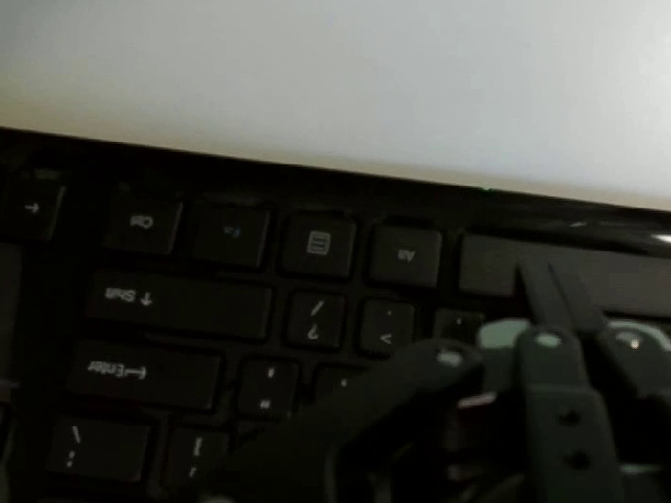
Question: depth of pixel (x=47, y=98) relative to pixel (x=670, y=332), how much more
Measure in cm. Tell me briefly.
Answer: About 4.2 centimeters further away.

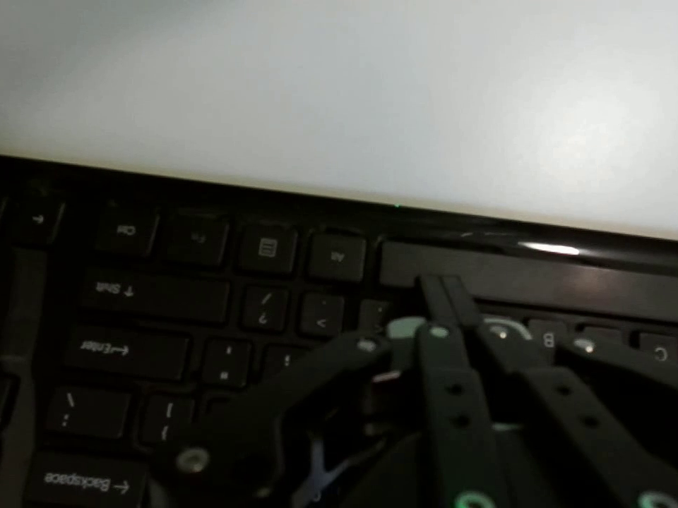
Question: depth of pixel (x=577, y=162) relative to pixel (x=202, y=356), how much more
Measure in cm. Tell me briefly.
Answer: About 4.3 centimeters further away.

